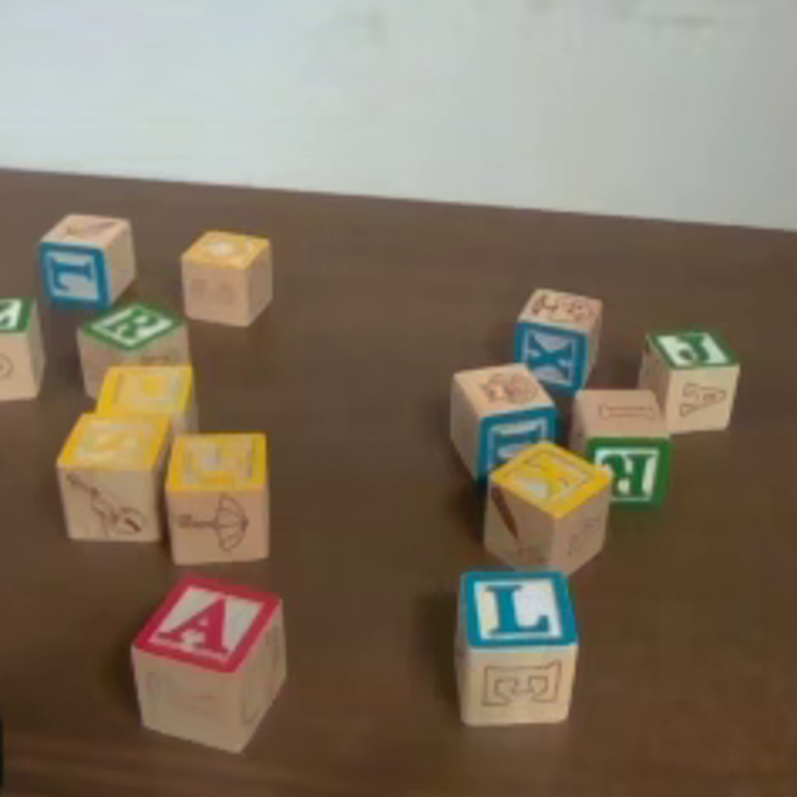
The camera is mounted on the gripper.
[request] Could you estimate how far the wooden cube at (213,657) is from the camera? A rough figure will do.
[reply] 28 centimetres
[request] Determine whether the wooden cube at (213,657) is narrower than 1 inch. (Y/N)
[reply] N
